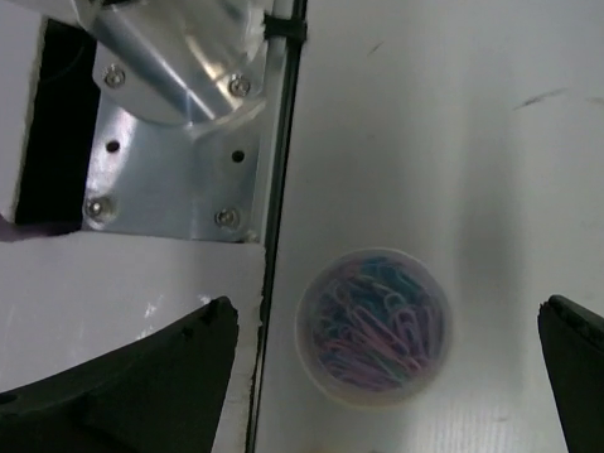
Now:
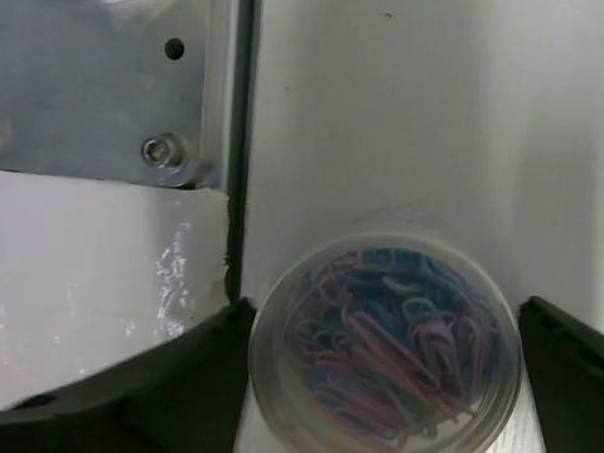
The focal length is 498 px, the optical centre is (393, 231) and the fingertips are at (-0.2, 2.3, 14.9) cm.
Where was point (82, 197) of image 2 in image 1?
[166, 249]
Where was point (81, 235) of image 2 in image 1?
[162, 275]
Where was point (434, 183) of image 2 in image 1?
[399, 239]
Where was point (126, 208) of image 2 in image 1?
[196, 256]
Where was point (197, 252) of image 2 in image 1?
[242, 286]
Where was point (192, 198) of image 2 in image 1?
[241, 249]
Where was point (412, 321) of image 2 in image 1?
[391, 312]
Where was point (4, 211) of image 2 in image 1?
[111, 260]
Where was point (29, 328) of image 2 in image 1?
[115, 341]
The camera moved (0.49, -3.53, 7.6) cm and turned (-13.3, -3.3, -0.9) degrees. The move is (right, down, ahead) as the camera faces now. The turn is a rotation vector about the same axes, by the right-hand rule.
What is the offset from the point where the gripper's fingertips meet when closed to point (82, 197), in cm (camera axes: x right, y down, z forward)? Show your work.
In image 1: (166, 249)
Lens distortion: small
Without the rotation = (166, 249) rotated by (13.3, 3.3, 0.9) degrees = (197, 130)
Disparity in x = 197 - 82 = 115 px
Pixels from centre = 197 - 393 = -196 px
Depth = (focal length × move right - pixels from centre × move ahead) / disparity = (498 × 0.49 - (-196) × 7.6) / 115 = (244.02 - (-1489.6)) / 115 = 1733.62 / 115 = 15.1 cm
Right of the camera = (x - centre x) × depth / focal length = (82 - 393) × 15.1 / 498 = -9.4 cm
Down from the camera = (y - centre y) × depth / focal length = (197 - 231) × 15.1 / 498 = -1.0 cm
Offset = (right, down, depth) - fingertips = (-9.4, -1.0, 15.1) - (-0.2, 2.3, 14.9) = (-9.2, -3.3, 0.2) cm
Between the fingers? no
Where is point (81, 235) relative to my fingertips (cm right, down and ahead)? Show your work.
In image 1: (162, 275)
Lens distortion: small
Without the rotation = (162, 275) rotated by (13.3, 3.3, 0.9) degrees = (195, 156)
Disparity in x = 195 - 81 = 114 px
Pixels from centre = 195 - 393 = -198 px
Depth = (focal length × move right - pixels from centre × move ahead) / disparity = (498 × 0.49 - (-198) × 7.6) / 114 = (244.02 - (-1504.8)) / 114 = 1748.82 / 114 = 15.3 cm
Right of the camera = (x - centre x) × depth / focal length = (81 - 393) × 15.3 / 498 = -9.6 cm
Down from the camera = (y - centre y) × depth / focal length = (235 - 231) × 15.3 / 498 = 0.1 cm
Offset = (right, down, depth) - fingertips = (-9.6, 0.1, 15.3) - (-0.2, 2.3, 14.9) = (-9.4, -2.2, 0.4) cm
Between the fingers? no
